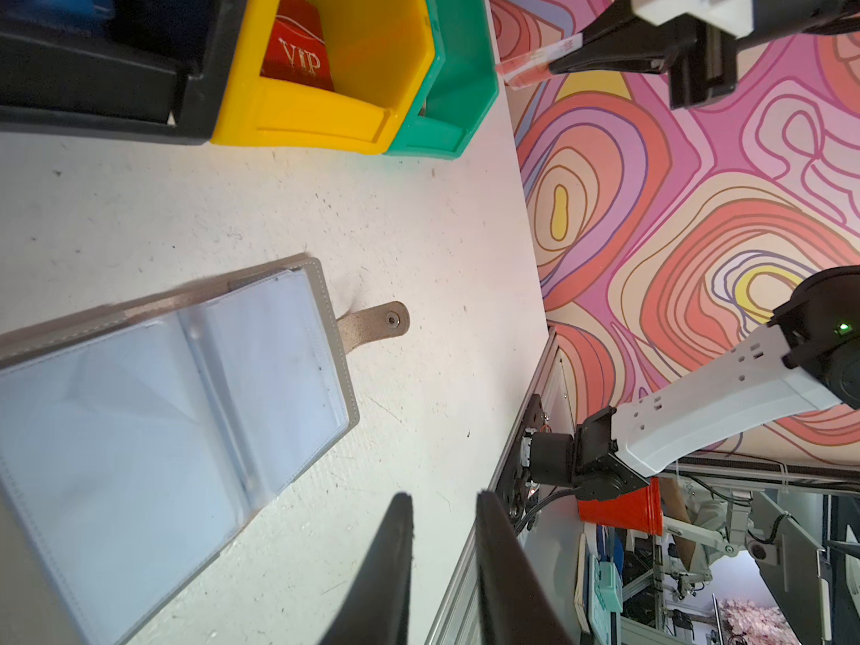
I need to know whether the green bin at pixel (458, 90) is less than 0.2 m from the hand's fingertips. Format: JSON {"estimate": false}
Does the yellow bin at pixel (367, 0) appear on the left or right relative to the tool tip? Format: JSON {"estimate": "left"}
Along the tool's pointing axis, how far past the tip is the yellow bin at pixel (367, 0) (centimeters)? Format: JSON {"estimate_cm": 21.3}
